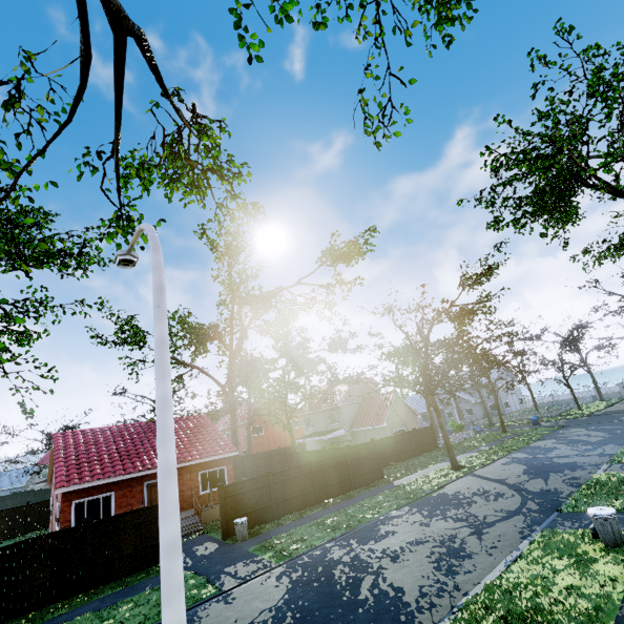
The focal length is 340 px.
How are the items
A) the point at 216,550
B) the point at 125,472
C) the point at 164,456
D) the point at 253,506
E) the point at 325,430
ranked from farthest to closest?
the point at 325,430, the point at 125,472, the point at 253,506, the point at 216,550, the point at 164,456

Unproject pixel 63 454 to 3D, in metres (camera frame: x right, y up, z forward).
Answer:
(-15.24, -8.78, 20.23)

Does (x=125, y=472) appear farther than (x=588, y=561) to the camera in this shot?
Yes

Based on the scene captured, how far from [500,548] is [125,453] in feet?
68.8

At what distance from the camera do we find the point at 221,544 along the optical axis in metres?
15.7

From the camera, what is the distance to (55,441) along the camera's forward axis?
21.4 metres

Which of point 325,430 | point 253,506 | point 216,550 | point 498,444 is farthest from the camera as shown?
point 325,430

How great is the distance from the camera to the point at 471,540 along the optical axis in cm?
1161

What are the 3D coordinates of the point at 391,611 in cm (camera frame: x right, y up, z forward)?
(199, -756, 828)

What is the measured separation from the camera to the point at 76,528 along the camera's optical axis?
13.1 m

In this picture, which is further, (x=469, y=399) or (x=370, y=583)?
(x=469, y=399)

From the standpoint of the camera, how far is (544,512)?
1304cm

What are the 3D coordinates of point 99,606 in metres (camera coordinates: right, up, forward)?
(-7.38, -10.24, 11.32)

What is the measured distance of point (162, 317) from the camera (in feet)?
15.2

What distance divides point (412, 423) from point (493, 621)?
109 feet

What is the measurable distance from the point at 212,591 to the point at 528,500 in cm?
1338

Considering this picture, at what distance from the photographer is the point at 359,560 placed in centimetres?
1159

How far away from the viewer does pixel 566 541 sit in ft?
32.4

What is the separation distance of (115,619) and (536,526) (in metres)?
14.3

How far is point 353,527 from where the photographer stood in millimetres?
15245

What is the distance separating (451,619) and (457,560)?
320cm

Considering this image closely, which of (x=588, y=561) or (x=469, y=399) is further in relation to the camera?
(x=469, y=399)

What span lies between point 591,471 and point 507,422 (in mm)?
35530
